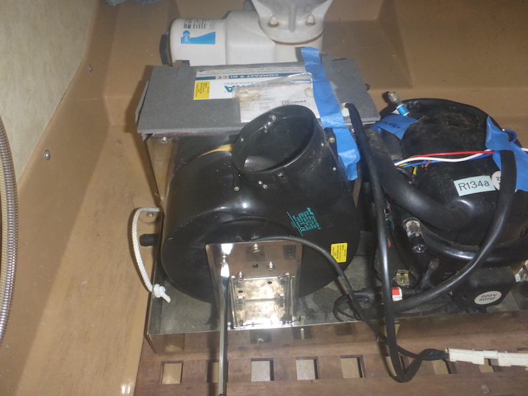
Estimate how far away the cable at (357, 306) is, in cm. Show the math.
Edge pixels: (278, 236), (437, 359)
Real size ~ 26.5 cm
Apparent size = sqrt((437 - 278)**2 + (359 - 236)**2) = 201 px
Focal length ~ 430 px
Distance = focal length * real size / apparent size = 430 * 26.5 / 201 = 56.7 cm
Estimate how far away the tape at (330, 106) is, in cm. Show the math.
Edge pixels: (303, 47), (357, 178)
Real size ~ 22.1 cm
Apparent size = sqrt((357 - 303)**2 + (178 - 47)**2) = 142 px
Distance = focal length * real size / apparent size = 430 * 22.1 / 142 = 66.9 cm
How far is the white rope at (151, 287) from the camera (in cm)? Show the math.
Edge pixels: (143, 207), (154, 297)
Real size ~ 14.0 cm
Apparent size = sqrt((154 - 143)**2 + (297 - 207)**2) = 91 px
Distance = focal length * real size / apparent size = 430 * 14.0 / 91 = 66.2 cm
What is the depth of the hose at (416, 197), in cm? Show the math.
Edge pixels: (366, 131), (467, 223)
Real size ~ 19.8 cm
Apparent size = sqrt((467 - 366)**2 + (223 - 131)**2) = 137 px
Distance = focal length * real size / apparent size = 430 * 19.8 / 137 = 62.1 cm
